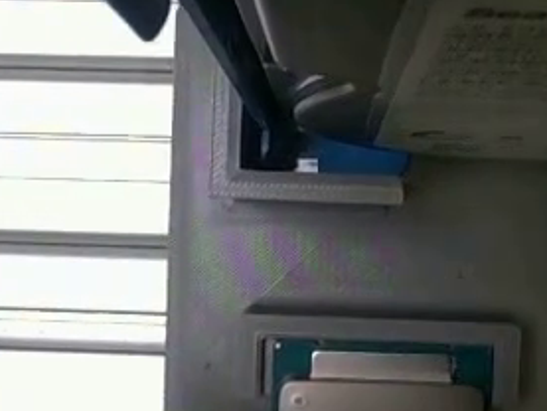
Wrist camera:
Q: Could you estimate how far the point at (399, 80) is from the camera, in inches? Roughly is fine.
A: roughly 3 in
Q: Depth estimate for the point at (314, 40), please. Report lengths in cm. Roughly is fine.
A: roughly 7 cm
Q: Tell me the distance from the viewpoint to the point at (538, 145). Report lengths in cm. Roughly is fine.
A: roughly 13 cm
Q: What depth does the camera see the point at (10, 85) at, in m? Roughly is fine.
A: roughly 0.18 m
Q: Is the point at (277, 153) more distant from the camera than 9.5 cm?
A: yes
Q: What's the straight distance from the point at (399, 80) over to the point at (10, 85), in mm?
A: roughly 126 mm
